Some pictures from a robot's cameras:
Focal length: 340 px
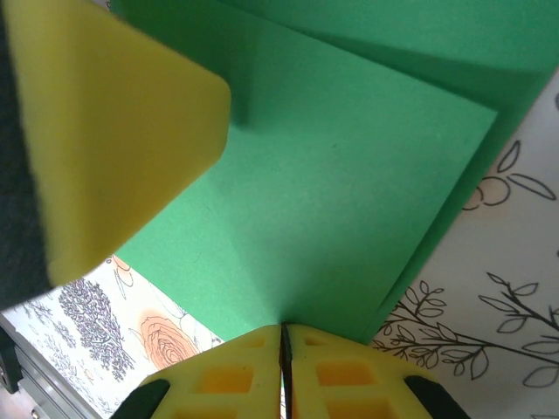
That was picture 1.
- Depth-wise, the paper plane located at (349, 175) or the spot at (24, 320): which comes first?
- the paper plane located at (349, 175)
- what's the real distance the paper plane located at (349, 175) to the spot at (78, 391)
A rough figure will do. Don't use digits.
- twenty-five centimetres
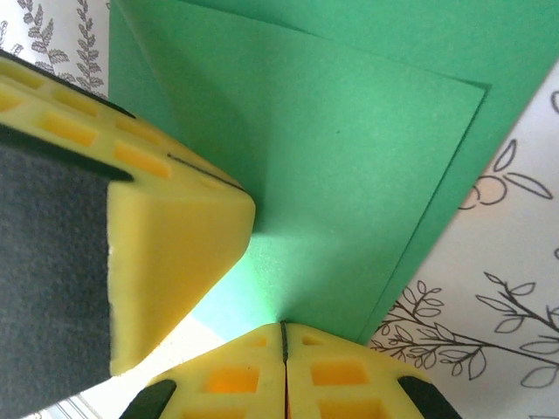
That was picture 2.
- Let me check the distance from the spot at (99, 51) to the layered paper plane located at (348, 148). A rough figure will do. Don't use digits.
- eight centimetres
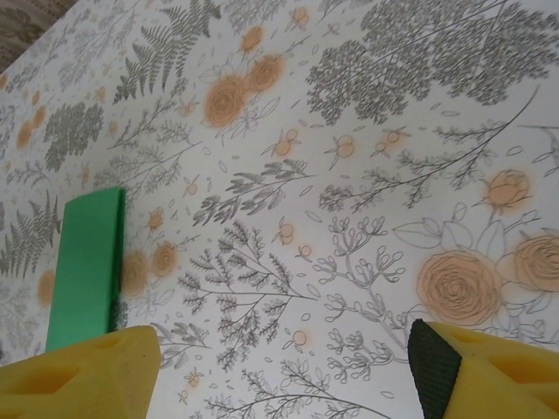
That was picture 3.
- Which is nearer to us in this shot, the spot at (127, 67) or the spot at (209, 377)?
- the spot at (209, 377)
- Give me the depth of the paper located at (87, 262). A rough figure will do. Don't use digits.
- thirty-three centimetres
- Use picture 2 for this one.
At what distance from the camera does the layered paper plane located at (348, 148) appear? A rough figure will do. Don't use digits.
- seven centimetres
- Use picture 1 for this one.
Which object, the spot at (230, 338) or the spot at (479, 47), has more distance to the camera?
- the spot at (230, 338)
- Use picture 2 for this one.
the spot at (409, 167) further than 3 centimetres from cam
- yep
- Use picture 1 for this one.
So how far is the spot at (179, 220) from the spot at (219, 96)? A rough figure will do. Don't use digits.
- five centimetres
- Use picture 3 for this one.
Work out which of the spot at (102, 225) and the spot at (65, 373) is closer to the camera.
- the spot at (65, 373)
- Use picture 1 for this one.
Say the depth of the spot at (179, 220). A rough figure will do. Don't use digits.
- ten centimetres
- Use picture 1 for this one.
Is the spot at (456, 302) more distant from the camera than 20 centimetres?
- nope
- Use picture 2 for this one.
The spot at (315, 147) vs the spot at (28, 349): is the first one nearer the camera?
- nope
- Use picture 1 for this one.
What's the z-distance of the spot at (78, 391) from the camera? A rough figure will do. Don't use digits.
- twenty-two centimetres
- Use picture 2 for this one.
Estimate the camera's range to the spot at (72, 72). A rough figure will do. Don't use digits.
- eleven centimetres
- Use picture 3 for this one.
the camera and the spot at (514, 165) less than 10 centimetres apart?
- nope
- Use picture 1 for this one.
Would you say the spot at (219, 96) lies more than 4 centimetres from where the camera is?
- yep
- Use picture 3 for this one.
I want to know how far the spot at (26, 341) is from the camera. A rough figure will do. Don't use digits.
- thirty-eight centimetres
